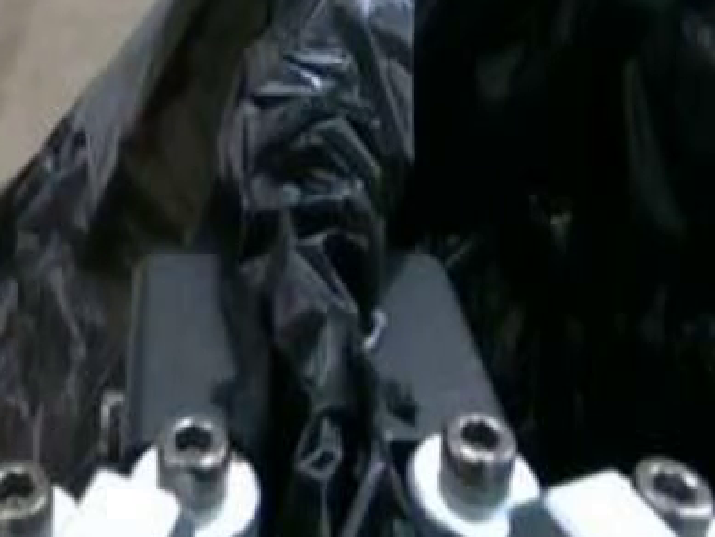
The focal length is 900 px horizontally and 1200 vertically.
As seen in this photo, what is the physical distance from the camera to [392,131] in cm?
12.9

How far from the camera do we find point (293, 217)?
117mm

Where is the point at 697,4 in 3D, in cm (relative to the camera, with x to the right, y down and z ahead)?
(6.7, -4.0, 19.4)

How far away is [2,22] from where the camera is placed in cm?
114.2

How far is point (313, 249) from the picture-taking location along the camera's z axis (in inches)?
4.57

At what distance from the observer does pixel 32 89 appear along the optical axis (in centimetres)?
106.4

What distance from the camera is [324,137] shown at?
124 millimetres

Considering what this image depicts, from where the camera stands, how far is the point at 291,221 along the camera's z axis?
0.117 metres

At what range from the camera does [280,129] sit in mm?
123

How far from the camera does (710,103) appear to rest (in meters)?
0.197
